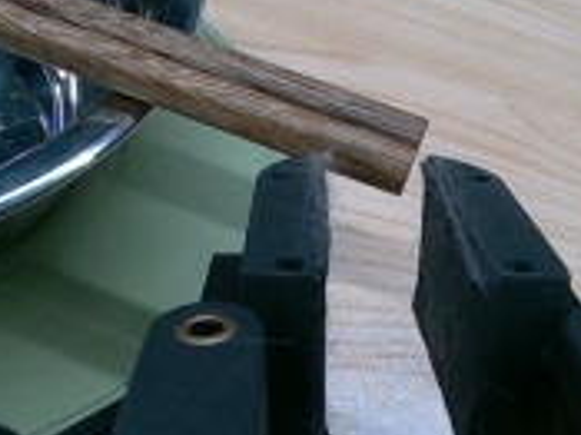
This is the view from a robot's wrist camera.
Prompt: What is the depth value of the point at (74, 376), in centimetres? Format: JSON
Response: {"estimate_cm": 13.4}

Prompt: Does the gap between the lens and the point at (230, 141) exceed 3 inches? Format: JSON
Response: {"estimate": true}

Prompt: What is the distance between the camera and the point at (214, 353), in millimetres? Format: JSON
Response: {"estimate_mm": 69}

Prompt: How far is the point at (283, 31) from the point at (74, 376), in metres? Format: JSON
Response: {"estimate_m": 0.123}

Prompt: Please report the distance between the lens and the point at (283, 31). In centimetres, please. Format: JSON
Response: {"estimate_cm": 21.5}

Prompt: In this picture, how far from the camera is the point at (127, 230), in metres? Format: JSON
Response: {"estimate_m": 0.155}

